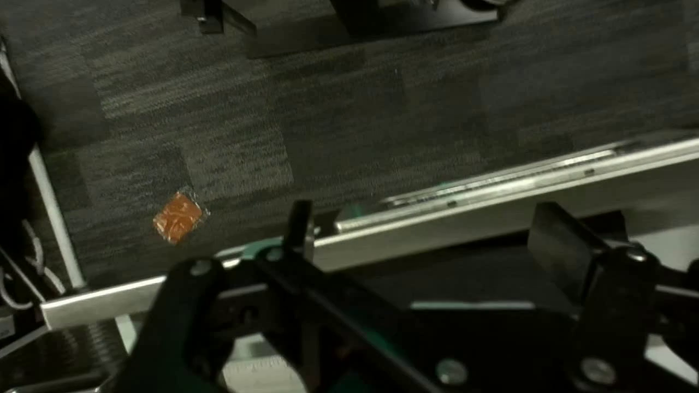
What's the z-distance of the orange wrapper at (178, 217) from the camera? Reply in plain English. The distance from the camera to the orange wrapper at (178, 217) is 1.34 metres.
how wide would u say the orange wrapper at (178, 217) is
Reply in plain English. The orange wrapper at (178, 217) measures 0.13 metres across.
